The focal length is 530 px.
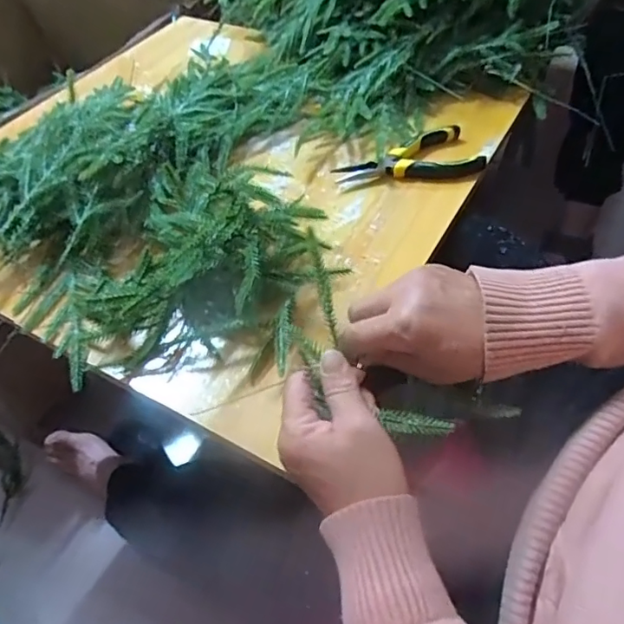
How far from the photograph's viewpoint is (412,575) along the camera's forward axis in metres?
0.27

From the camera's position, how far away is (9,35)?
1.11 meters

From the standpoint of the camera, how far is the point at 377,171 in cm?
57.3

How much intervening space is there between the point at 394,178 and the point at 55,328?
37.0cm

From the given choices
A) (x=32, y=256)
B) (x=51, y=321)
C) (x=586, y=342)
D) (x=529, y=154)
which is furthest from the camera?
(x=529, y=154)

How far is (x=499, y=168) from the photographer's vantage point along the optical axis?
1.13 meters

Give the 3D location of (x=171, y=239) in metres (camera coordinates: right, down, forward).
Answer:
(-0.121, -0.062, 0.459)

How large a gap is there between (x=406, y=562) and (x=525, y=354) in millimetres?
134

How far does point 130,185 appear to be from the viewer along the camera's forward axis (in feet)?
1.72

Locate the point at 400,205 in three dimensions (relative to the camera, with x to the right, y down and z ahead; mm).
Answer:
(92, -110, 554)

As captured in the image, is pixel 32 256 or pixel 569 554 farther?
pixel 32 256

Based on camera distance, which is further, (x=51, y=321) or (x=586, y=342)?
(x=51, y=321)

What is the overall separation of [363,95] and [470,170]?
0.549 feet

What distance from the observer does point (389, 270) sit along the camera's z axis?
490 mm

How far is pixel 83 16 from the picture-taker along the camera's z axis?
107.4 centimetres

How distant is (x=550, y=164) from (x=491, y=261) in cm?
71.1

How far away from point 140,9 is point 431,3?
597mm

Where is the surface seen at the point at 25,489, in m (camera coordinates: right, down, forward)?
(-0.494, 0.306, 0.920)

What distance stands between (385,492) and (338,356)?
0.279ft

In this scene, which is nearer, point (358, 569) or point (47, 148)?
point (358, 569)

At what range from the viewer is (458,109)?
653mm

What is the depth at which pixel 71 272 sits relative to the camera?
51.1 cm

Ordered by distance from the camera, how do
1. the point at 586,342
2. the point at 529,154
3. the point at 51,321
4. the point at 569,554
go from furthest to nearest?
the point at 529,154 → the point at 51,321 → the point at 586,342 → the point at 569,554
